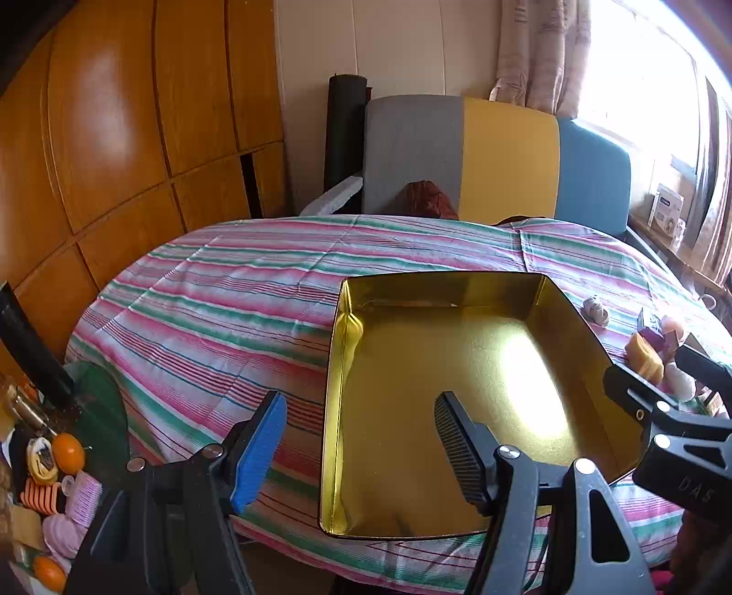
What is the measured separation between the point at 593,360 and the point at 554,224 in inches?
17.52

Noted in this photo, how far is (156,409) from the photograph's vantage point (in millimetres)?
247

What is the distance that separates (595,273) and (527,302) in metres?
0.263

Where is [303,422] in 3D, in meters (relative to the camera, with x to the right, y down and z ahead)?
(-0.053, 0.095, 0.246)

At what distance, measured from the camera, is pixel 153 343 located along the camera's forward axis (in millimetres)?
336

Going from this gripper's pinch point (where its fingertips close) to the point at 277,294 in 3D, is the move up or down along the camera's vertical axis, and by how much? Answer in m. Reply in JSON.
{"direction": "up", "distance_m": 0.074}

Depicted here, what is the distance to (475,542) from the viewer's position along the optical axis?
150 millimetres

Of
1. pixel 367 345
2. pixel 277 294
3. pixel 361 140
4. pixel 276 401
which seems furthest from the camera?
pixel 361 140

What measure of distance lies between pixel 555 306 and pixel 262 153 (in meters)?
1.279

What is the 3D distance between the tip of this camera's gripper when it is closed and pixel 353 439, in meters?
0.124

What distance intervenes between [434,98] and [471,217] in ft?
1.628

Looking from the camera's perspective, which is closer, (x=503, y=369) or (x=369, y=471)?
(x=369, y=471)

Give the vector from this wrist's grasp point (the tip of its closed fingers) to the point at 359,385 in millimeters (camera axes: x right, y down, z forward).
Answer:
(0, 31, 147)

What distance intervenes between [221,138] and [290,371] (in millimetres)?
1029

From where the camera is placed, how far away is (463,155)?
84.2 centimetres

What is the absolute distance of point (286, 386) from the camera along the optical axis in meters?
0.280

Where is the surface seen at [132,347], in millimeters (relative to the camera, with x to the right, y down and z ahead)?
(-354, 42, 332)

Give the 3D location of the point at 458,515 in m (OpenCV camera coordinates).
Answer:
(0.077, 0.153, 0.171)

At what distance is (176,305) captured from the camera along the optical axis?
15.98 inches

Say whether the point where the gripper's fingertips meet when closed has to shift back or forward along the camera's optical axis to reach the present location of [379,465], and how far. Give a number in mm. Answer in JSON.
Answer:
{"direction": "forward", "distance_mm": 82}

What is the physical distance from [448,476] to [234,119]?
129.1 centimetres

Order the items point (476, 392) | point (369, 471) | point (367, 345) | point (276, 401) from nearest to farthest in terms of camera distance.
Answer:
point (276, 401) → point (369, 471) → point (476, 392) → point (367, 345)

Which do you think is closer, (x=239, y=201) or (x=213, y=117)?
(x=213, y=117)

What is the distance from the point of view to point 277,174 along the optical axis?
1.222 m

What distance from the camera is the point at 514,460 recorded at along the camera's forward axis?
0.219ft

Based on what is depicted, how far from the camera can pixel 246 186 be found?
3.524 feet
